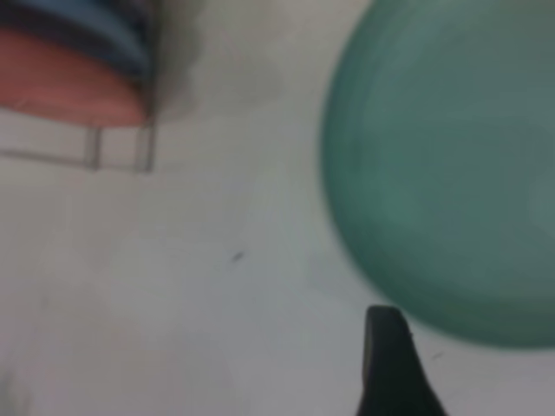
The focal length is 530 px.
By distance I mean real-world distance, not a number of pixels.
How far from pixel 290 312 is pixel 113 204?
21.9 centimetres

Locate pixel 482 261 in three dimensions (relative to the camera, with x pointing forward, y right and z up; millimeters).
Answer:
(258, 102, -24)

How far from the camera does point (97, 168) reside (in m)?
0.494

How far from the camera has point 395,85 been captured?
0.296 m

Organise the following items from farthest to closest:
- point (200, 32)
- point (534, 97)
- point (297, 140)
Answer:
point (200, 32) → point (297, 140) → point (534, 97)

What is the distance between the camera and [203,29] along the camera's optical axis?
1.350 feet

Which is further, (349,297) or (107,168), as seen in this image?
(107,168)

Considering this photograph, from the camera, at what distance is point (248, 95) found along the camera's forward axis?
1.230 ft

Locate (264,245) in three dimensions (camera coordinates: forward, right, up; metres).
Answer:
(0.354, -0.005, -0.022)

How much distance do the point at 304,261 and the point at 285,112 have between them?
0.100 metres

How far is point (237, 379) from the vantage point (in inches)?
14.22

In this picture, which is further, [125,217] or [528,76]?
[125,217]

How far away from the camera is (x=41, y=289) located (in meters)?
0.549

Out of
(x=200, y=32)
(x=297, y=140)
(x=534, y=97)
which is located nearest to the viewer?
(x=534, y=97)

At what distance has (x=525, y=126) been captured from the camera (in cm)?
25.1

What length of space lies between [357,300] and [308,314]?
3.7 centimetres

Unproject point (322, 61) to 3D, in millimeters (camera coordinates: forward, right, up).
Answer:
(335, 31, 95)

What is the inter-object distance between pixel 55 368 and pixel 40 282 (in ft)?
0.299

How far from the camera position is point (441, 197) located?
275 mm

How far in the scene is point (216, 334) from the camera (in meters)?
0.378

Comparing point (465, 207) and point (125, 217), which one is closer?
point (465, 207)

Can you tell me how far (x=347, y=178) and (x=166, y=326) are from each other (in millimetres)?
197

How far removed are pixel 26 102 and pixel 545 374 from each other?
38.2 cm
